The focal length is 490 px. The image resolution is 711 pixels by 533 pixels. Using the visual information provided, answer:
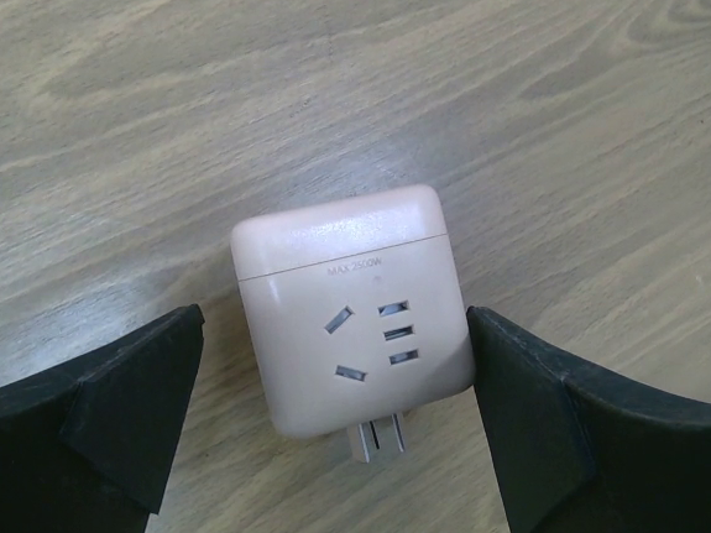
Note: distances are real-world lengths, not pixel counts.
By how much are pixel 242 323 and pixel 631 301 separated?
0.518 ft

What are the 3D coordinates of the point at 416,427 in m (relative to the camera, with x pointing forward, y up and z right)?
(0.183, -0.061, 0.023)

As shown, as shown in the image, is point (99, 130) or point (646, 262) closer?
point (99, 130)

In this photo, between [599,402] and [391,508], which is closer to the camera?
[599,402]

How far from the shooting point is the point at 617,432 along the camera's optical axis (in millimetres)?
65

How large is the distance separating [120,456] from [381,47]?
158 mm

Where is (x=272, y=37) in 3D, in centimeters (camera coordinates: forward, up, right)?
(17.3, 8.3, -3.0)

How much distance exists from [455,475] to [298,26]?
0.179m

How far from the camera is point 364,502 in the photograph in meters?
0.179

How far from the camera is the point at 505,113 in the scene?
0.191m

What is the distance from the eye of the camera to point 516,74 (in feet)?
0.629

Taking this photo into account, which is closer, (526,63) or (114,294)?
(114,294)

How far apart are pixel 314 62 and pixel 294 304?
102 millimetres

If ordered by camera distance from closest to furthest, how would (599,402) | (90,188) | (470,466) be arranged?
(599,402), (90,188), (470,466)

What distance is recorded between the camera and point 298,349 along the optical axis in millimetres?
119

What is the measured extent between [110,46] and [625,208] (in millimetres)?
206

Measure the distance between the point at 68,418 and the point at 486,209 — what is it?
0.155 m

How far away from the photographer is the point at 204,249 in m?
0.169

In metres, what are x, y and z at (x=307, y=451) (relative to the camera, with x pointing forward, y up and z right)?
(0.175, -0.067, -0.017)

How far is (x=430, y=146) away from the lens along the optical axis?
0.606 ft

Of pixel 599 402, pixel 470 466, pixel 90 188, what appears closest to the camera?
pixel 599 402

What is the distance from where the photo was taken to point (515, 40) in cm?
19.2

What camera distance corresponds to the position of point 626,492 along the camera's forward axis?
6.4cm
